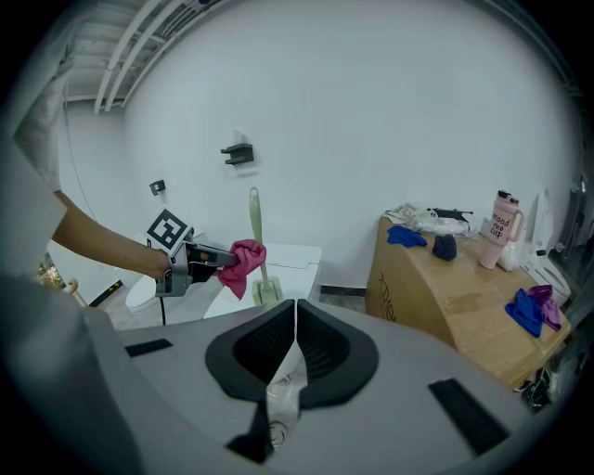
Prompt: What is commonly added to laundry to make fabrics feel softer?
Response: Fabric softener

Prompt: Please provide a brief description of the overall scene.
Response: The fisheye view shows a white-walled room in which a person's arm extends from the left beside a handheld gripper holding a pink cloth near a long-handled green brush. On the right, a large cardboard box supports several cloths, a pink tumbler and other items. The dark jaws of another gripper are visible in the foreground.

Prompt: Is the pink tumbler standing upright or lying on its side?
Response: The pink tumbler is standing upright.

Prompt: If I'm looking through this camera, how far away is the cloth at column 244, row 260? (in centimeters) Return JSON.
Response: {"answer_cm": 29.7}

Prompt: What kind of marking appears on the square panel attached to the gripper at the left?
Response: A black-and-white fiducial marker pattern

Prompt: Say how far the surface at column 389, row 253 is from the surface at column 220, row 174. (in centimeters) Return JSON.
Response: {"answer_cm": 107.5}

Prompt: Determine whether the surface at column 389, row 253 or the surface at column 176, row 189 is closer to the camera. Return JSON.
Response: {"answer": "surface at column 389, row 253"}

